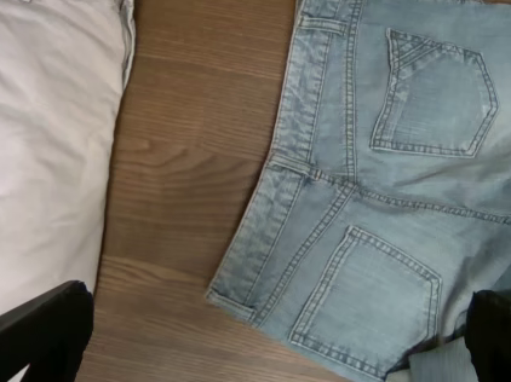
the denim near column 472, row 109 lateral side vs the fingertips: Right.
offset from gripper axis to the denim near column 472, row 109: Right: 0.198 metres / down: 0.054 metres.
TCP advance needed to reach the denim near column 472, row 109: 0.321 metres.
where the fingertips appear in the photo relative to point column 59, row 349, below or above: Above.
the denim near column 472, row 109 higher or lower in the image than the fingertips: Higher.
